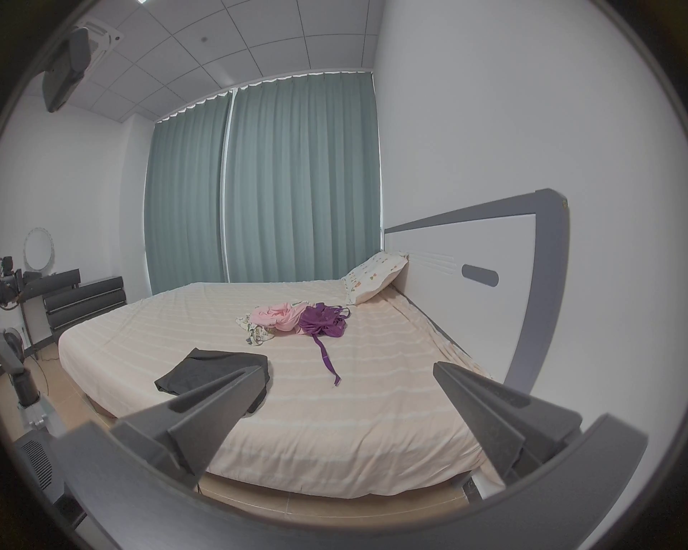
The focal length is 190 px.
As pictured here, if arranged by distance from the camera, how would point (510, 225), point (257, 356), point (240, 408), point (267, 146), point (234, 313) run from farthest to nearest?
point (267, 146) → point (234, 313) → point (257, 356) → point (510, 225) → point (240, 408)

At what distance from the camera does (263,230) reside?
1.929 metres

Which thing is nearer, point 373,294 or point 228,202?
point 373,294

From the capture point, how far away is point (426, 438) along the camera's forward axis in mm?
269

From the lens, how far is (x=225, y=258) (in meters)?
1.969

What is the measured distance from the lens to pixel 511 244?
314 millimetres

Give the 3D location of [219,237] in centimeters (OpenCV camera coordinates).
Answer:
(-146.9, -45.7, 193.3)

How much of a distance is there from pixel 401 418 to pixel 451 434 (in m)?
0.109

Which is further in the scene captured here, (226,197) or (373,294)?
(226,197)

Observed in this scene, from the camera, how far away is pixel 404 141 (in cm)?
98.7

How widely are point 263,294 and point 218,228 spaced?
50.83 inches

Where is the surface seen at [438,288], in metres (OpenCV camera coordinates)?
(0.372, 0.049, 0.679)

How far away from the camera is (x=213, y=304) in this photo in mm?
1048

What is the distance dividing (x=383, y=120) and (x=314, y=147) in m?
0.776

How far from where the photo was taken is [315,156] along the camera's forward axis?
1.780 metres

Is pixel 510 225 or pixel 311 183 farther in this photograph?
pixel 311 183

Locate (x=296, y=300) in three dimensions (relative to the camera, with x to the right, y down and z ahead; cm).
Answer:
(-28.9, 15.7, 113.4)

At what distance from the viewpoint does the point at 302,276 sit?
2.028m

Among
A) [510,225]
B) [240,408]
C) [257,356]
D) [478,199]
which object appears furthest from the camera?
[257,356]

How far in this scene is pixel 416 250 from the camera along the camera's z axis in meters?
0.897

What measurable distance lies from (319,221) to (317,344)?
1530 mm

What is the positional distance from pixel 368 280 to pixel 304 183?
1.376 meters

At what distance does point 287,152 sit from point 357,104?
98.5 centimetres
